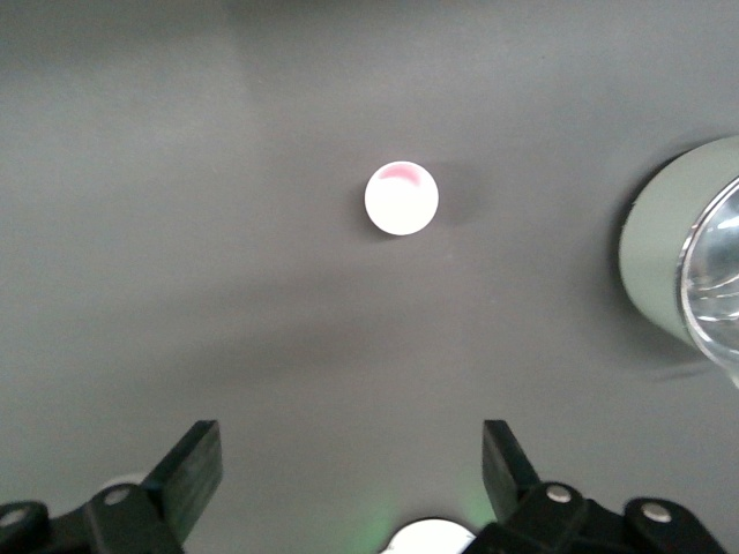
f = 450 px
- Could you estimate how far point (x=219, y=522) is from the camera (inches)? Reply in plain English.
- The camera is separated from point (x=219, y=522) by 28.0in.
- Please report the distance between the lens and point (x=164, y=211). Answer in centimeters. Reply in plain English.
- From the lens, point (x=164, y=211) is about 55.9cm away.
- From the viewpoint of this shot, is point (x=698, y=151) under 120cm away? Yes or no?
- yes
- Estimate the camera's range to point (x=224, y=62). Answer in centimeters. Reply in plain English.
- The depth of point (x=224, y=62) is 50.6cm.
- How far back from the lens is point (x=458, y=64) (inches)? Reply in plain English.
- The z-distance from the camera to point (x=458, y=64) is 19.9in.
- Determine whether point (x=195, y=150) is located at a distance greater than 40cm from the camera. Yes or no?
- yes
